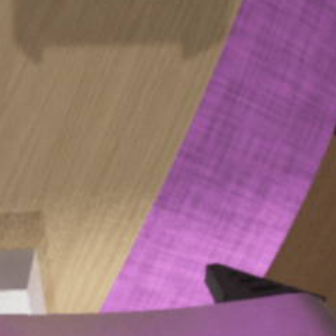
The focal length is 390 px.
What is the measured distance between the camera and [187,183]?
0.27 m

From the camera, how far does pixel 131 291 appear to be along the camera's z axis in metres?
0.28

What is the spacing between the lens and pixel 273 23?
257mm

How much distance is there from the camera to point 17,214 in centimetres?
24.9

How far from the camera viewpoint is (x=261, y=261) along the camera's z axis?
0.30 m

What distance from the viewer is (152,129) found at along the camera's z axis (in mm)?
255

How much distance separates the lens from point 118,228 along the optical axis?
26.7cm

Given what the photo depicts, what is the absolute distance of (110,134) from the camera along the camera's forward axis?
0.817 feet
